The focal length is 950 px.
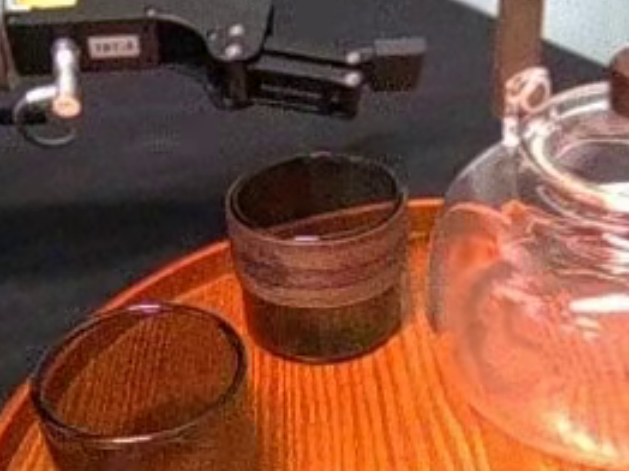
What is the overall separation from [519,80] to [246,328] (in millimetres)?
148

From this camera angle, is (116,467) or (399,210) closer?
(116,467)

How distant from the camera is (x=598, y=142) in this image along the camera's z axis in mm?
313

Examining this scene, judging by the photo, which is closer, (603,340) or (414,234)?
(603,340)

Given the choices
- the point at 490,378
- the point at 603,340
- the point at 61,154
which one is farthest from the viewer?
the point at 61,154

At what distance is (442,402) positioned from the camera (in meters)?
0.351

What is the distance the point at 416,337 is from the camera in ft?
1.266

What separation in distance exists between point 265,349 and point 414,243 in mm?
94

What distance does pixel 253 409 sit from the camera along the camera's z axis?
295 millimetres

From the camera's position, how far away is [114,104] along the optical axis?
0.624 metres

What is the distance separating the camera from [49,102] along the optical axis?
0.343 m

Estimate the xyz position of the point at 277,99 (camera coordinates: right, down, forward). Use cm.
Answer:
(-1.4, -4.8, 35.5)

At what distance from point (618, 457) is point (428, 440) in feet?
0.217

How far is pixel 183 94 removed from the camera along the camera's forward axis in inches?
24.83

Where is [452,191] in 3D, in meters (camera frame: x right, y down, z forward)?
(0.050, -0.015, 0.349)

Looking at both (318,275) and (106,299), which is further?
(106,299)

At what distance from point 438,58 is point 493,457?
381 millimetres

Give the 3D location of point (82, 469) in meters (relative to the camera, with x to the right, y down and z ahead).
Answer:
(-0.068, 0.069, 0.270)

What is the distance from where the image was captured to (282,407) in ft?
1.165

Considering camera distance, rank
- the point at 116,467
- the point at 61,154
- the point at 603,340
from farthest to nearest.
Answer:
the point at 61,154 > the point at 603,340 > the point at 116,467

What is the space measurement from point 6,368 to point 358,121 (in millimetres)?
271

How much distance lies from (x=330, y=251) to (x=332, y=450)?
0.072 m

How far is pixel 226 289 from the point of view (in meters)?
0.423
